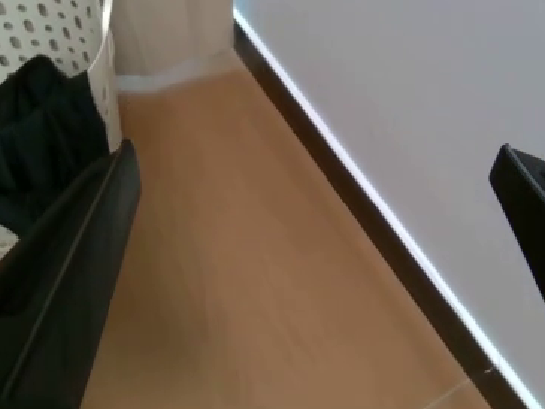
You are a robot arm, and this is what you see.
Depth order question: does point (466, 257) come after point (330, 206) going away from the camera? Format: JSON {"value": false}
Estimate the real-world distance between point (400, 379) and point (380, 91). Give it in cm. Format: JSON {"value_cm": 42.4}
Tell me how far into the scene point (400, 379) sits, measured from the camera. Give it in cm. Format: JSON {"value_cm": 73.1}
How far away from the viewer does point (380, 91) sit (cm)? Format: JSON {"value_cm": 65.3}
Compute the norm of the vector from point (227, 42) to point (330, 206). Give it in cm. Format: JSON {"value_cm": 42.5}
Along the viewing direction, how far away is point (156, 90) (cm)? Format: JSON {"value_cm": 102.3}
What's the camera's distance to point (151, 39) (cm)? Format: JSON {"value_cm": 93.7}
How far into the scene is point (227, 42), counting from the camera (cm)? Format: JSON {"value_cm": 102.5}
